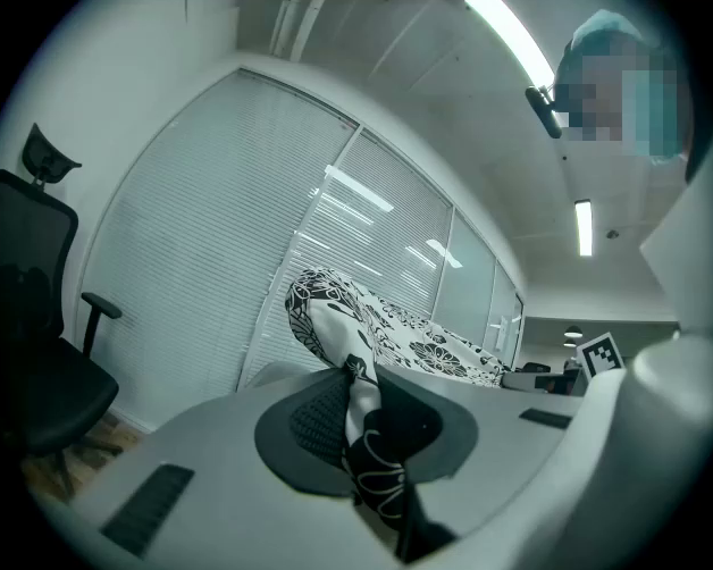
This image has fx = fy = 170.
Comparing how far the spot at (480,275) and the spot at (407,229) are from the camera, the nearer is the spot at (407,229).
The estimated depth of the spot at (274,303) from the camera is 48.0 centimeters.
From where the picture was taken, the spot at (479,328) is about 86.1 centimeters away.
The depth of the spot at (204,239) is 38.5 centimeters.
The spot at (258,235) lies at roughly 42.4 centimeters from the camera.
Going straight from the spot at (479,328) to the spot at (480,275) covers 32.2 centimeters.
